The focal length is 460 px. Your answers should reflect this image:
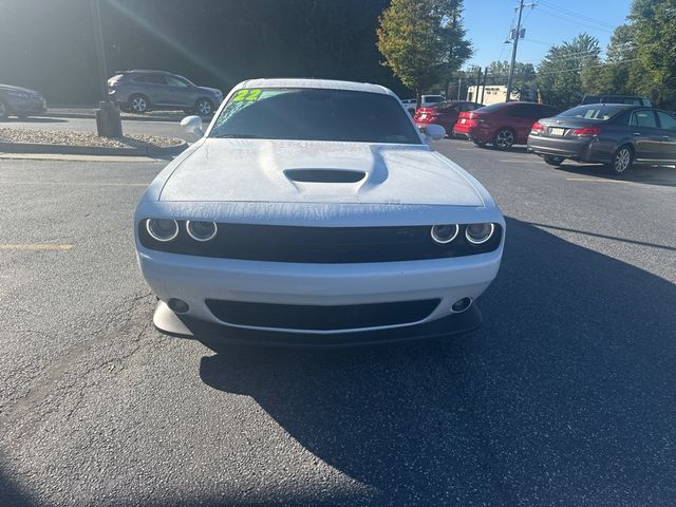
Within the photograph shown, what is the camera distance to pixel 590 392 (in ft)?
8.32

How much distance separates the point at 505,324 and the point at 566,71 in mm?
66515

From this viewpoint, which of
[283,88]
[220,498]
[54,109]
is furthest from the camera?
[54,109]

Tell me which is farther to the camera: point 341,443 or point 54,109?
point 54,109

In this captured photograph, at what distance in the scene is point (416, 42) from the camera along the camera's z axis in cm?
2406

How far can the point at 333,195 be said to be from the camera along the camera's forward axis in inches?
88.2

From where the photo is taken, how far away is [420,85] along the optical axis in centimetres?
2575

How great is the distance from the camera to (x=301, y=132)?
141 inches

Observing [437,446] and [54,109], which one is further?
[54,109]

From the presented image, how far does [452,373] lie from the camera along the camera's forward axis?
8.71 ft

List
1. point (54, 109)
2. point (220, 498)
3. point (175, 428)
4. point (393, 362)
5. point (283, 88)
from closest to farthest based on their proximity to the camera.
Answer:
point (220, 498), point (175, 428), point (393, 362), point (283, 88), point (54, 109)

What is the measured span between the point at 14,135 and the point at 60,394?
10.6 metres

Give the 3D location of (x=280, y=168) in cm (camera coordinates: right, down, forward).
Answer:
(-32, -47, 256)

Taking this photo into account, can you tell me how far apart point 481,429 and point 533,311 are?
1.51 m

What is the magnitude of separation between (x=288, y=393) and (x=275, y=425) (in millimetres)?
232

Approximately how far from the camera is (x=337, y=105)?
3.88 meters

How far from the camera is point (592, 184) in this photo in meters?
8.97

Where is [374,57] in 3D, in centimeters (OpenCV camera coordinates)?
(256, -1376, 3231)

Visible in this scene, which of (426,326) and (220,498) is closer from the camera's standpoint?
(220,498)

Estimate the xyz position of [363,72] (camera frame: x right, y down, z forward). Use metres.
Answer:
(1.83, -12.78, 32.47)

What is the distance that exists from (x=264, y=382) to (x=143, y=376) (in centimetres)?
67

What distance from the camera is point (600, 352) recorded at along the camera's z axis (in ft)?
9.61

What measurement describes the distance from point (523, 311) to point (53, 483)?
119 inches
